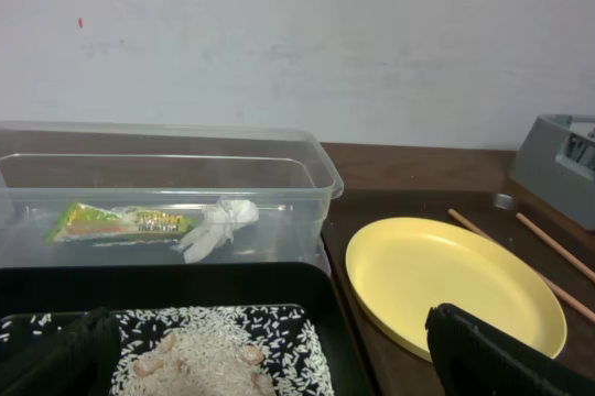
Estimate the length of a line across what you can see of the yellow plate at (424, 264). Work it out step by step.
Actual span ≈ 17.4 cm
Opposite edges: (356, 290), (545, 285)
Apparent span = √((545 − 356)² + (290 − 285)²) = 189 px
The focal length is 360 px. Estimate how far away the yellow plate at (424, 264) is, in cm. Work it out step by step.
Distance = focal length × actual span / apparent span = 360 × 17.4 / 189 = 33.1 cm
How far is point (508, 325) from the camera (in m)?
0.300
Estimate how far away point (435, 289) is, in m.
0.331
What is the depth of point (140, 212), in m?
0.266
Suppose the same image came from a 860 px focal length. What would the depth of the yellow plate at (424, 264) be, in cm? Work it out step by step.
Distance = focal length × actual span / apparent span = 860 × 17.4 / 189 = 79.2 cm
